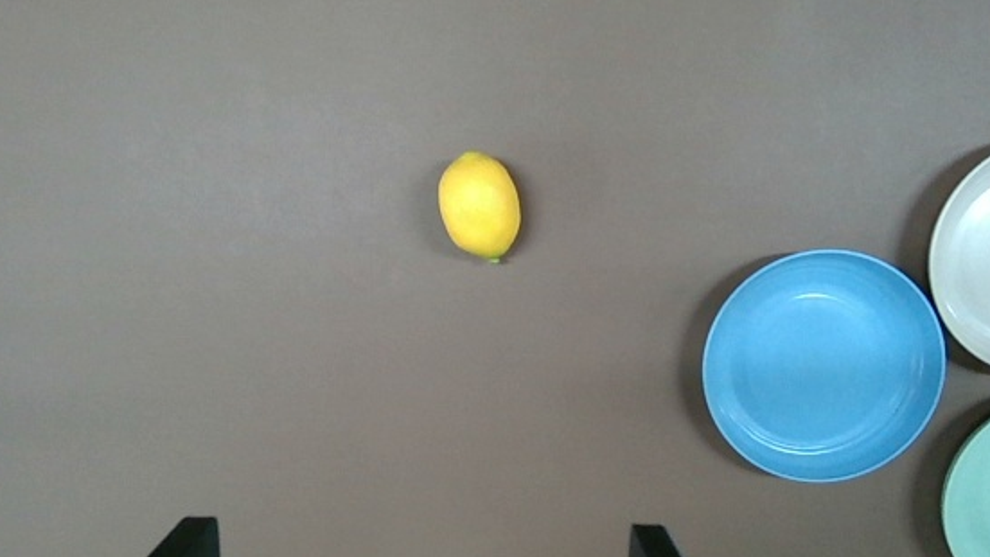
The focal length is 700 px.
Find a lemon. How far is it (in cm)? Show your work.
Position in the image: (477, 189)
Edge pixels: (479, 151), (479, 256)
Apparent size = 256 - 151 = 105 px
Real size ≈ 8.4 cm
Distance from the camera = focal length × real size / apparent size = 700 × 8.4 / 105 = 56.0 cm
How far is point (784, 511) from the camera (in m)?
0.607
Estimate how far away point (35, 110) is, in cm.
61.8
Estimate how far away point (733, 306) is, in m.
0.573
